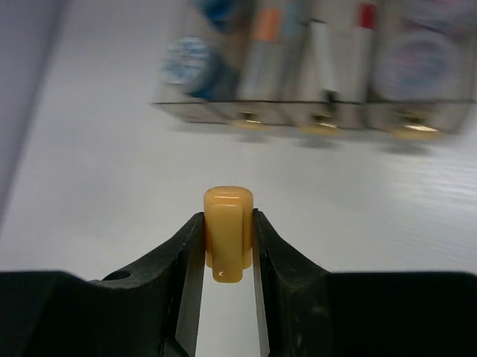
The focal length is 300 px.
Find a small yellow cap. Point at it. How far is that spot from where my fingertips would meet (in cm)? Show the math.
Where the fingertips would meet: at (229, 218), depth ≈ 14.9 cm
Small yellow cap: at (227, 233), depth ≈ 13.7 cm
Forward = object depth - fingertip depth = 13.7 - 14.9 = -1.2 cm
Right of the fingertips ≈ -0.1 cm
Down from the fingertips ≈ 0.6 cm
Straight-line distance = √(forward² + right² + down²) = √((-1.2)² + (-0.1)² + 0.6²) = 1.3 cm
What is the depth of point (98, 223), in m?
0.45
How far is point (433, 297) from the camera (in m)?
0.03
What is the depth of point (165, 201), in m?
0.40
